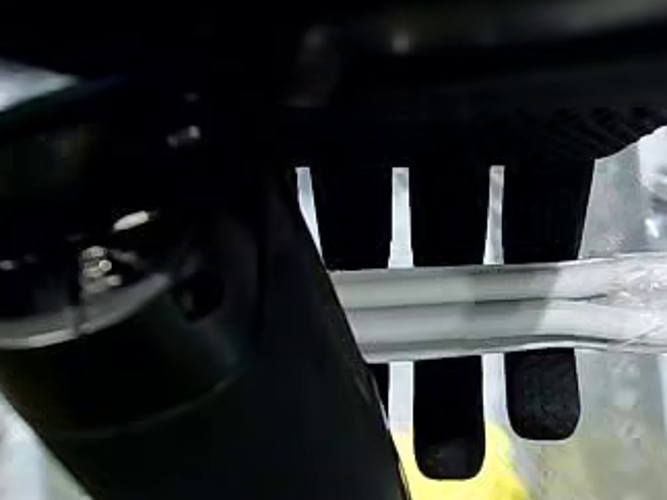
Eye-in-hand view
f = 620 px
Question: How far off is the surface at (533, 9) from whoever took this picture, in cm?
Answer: Approximately 5.1 centimeters.

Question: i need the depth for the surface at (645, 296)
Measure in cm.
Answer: Approximately 10.2 centimeters.

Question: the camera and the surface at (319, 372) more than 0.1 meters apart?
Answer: No.

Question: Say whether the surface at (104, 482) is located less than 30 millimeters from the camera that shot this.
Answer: No.

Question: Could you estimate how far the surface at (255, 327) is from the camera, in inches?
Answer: 2.5 inches, roughly.

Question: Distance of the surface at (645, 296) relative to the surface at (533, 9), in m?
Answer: I'd say 0.069 meters.

